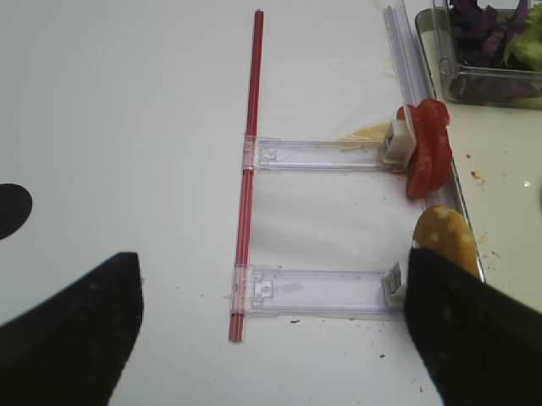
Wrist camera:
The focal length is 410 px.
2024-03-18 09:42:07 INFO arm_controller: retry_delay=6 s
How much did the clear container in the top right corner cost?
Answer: Can't tell from the photo.
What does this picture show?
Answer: A pale work surface holds a red rod, clear plastic pieces, a red item and a tan item with white blocks, and a clear container of purple and green contents, with dark gripper fingers at the bottom edge.
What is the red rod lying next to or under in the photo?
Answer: The red rod runs under the left ends of two clear plastic strips.
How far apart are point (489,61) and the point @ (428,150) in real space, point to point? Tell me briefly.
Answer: 15.6 centimetres
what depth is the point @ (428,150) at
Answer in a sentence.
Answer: The depth is 35.8 centimetres.
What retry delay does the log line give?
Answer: 6 s
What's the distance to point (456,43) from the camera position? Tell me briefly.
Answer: About 42.1 centimetres from the camera.
